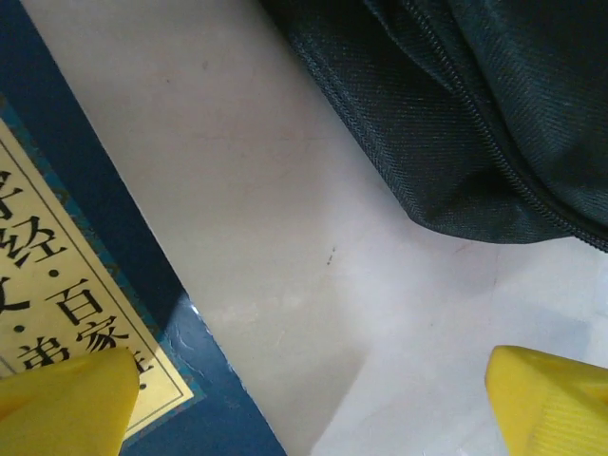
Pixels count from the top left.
* **the spot at x=371, y=224 minus the spot at x=480, y=118 depth:** 0.040m
* **depth reading for the blue book at pixel x=57, y=284:** 0.094m
* **estimated depth of the spot at x=519, y=362:** 0.081m
* **the spot at x=560, y=285 z distance from camera:** 0.248m
* **nearer item, the spot at x=71, y=111 vs the spot at x=541, y=248:** the spot at x=71, y=111
* **the spot at x=136, y=123 distance from lens:** 0.096m
* **the spot at x=519, y=362 distance from the blue book at pixel x=57, y=284:** 0.111m
